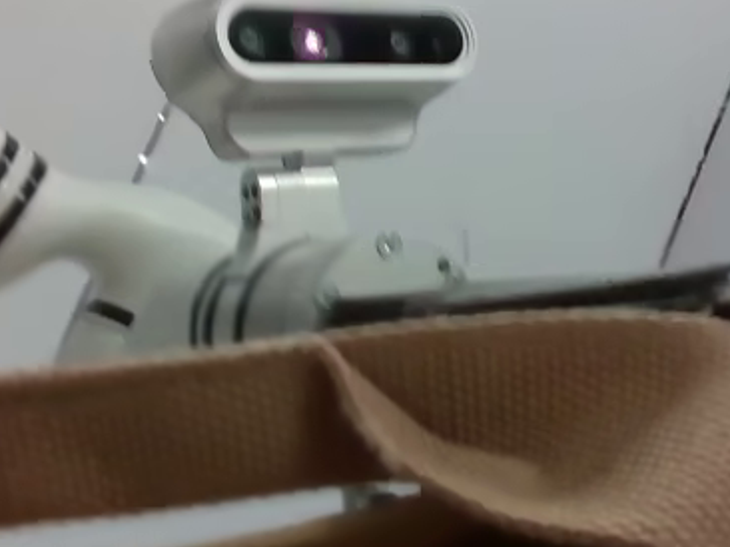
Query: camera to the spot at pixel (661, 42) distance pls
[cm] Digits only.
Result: 94
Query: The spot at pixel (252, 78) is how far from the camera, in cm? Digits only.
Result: 31
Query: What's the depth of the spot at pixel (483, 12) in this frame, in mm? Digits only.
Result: 904
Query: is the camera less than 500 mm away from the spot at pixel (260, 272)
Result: Yes.
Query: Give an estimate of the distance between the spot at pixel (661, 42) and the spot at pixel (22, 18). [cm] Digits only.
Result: 47
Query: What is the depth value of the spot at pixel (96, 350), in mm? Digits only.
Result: 453
